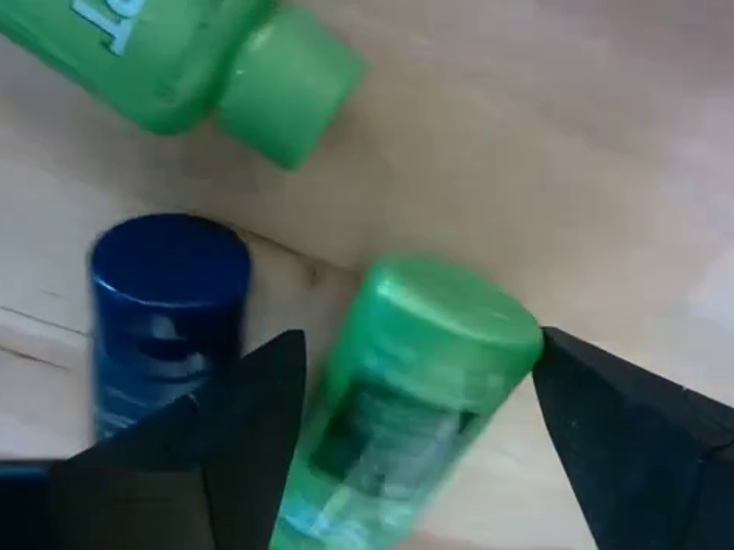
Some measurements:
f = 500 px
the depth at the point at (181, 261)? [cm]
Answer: Close to 9.3 centimeters.
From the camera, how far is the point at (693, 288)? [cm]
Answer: Its depth is about 11.3 centimeters.
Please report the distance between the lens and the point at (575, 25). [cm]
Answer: The point at (575, 25) sits about 8.9 centimeters away.
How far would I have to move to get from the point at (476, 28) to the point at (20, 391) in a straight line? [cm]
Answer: Close to 14.0 centimeters.
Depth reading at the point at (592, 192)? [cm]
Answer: 10.3 centimeters from the camera.
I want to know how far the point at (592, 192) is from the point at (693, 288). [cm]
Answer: Estimated: 3.6 centimeters.
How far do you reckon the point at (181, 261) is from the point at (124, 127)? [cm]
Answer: I'd say 3.1 centimeters.
